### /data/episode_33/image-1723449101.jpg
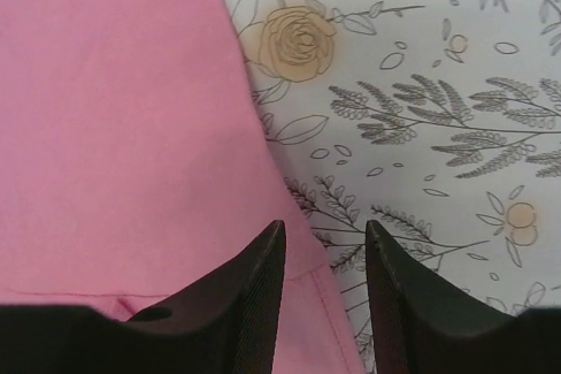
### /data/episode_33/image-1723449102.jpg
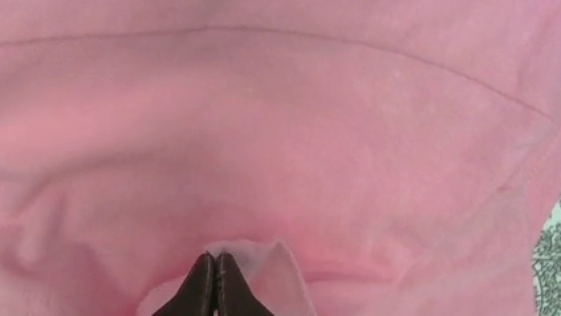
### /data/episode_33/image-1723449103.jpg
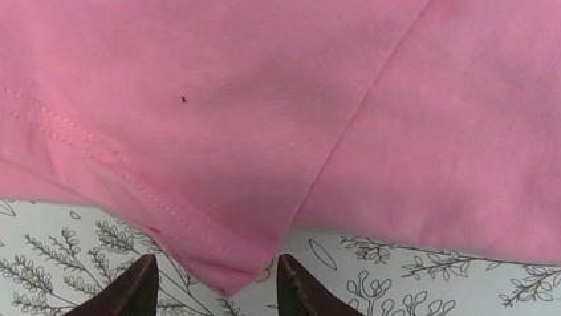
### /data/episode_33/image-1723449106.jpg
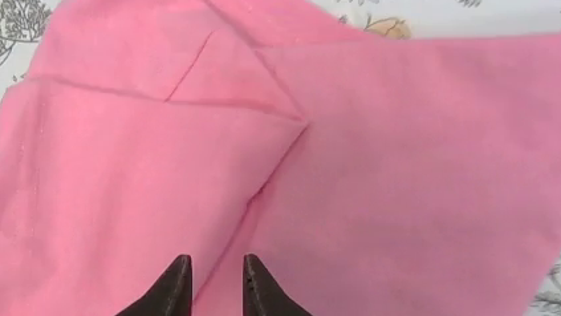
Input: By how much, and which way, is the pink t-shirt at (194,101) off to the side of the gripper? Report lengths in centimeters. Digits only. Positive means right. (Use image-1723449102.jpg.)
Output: -0.8
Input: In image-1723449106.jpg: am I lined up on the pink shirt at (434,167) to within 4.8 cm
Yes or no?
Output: no
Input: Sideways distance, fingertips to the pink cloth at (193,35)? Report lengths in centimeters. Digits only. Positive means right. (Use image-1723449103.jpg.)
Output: -0.7
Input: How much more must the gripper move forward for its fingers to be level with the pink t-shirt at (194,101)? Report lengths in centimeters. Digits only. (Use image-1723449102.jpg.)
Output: 5.3
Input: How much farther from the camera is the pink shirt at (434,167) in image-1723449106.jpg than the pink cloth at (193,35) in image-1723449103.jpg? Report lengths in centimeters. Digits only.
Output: 4.0
